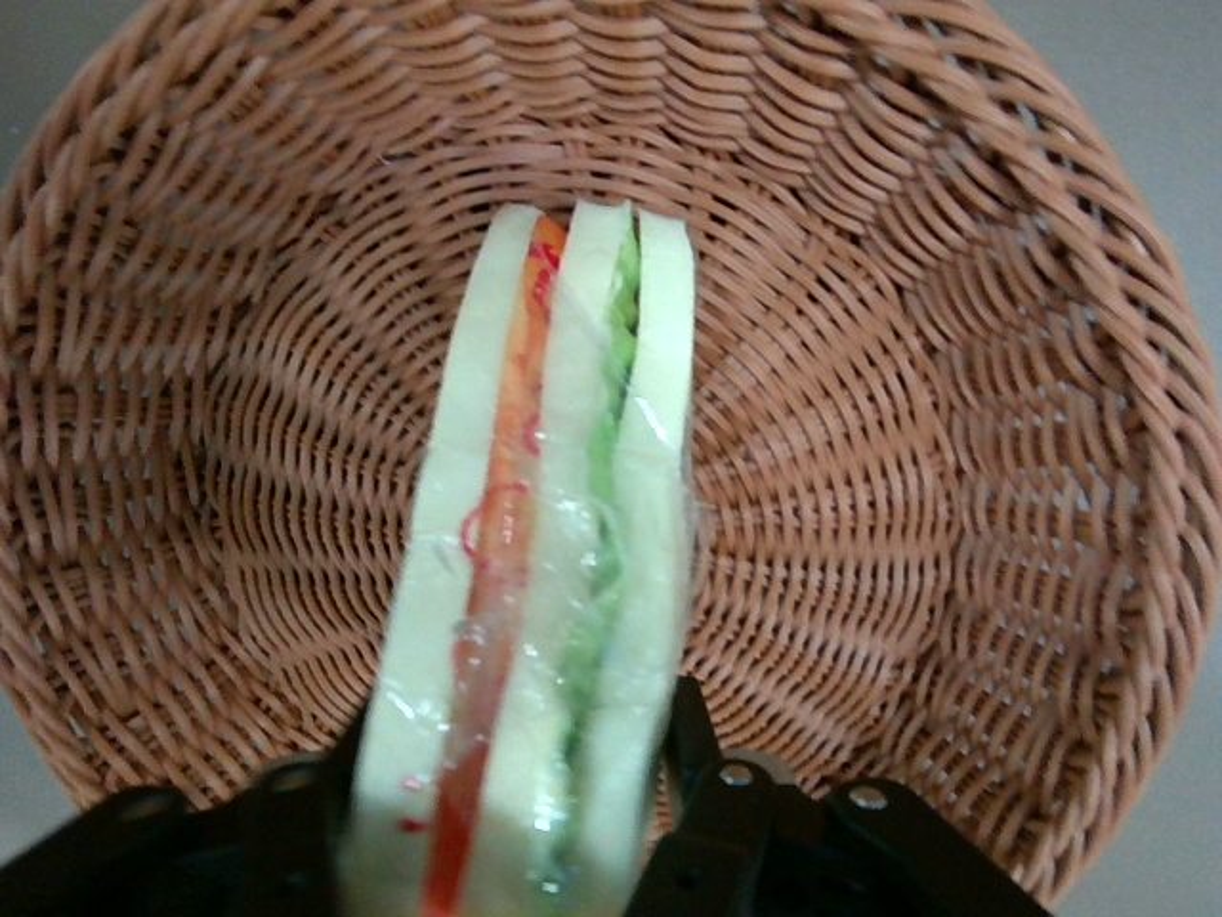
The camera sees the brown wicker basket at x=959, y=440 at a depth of 195 mm.
